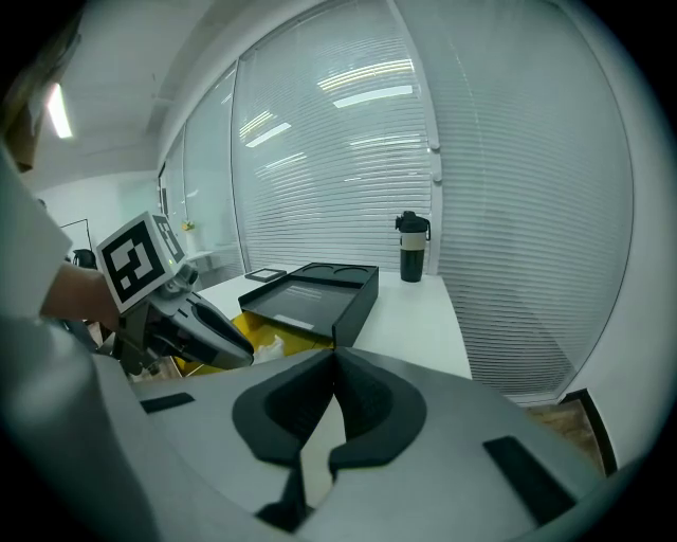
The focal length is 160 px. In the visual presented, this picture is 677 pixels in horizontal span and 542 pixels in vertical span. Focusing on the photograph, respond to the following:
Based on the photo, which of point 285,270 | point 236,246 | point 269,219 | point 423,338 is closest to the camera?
point 423,338

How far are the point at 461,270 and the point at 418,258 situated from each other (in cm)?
19.1

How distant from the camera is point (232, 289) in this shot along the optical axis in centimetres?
50.7

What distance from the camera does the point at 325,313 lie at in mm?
243

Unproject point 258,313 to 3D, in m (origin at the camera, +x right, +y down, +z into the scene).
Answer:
(-0.132, 0.076, 0.242)

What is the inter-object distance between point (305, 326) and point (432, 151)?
1.916 ft

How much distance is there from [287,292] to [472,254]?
57.1cm

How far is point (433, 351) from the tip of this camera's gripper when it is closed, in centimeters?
20.1

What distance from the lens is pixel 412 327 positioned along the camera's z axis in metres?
0.273

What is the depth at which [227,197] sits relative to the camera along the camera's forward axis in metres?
0.870

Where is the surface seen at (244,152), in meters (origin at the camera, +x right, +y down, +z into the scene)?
(-0.534, -0.652, 0.715)

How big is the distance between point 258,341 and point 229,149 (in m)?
1.131

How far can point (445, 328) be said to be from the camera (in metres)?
0.255

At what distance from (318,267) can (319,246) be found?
0.274 m

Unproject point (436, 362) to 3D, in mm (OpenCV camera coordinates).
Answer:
(140, 137, 190)

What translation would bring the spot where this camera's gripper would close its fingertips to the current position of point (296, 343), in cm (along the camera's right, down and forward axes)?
(-6.3, 7.3, 14.1)

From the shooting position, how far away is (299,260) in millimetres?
757

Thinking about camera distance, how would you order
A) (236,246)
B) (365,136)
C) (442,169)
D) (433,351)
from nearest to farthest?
(433,351) → (442,169) → (365,136) → (236,246)

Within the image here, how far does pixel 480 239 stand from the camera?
415 mm

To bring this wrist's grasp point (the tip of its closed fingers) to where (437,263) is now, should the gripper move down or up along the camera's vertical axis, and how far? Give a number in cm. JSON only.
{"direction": "up", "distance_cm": 6.9}

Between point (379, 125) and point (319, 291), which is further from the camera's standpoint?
point (379, 125)

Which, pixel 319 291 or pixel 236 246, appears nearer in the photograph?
pixel 319 291

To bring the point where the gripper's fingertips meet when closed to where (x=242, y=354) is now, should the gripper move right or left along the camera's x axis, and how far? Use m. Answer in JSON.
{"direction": "left", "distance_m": 0.096}

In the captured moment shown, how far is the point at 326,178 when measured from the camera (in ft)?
1.898

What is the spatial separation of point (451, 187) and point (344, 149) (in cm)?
39.5

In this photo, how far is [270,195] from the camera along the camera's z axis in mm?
721

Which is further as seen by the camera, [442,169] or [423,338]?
[442,169]
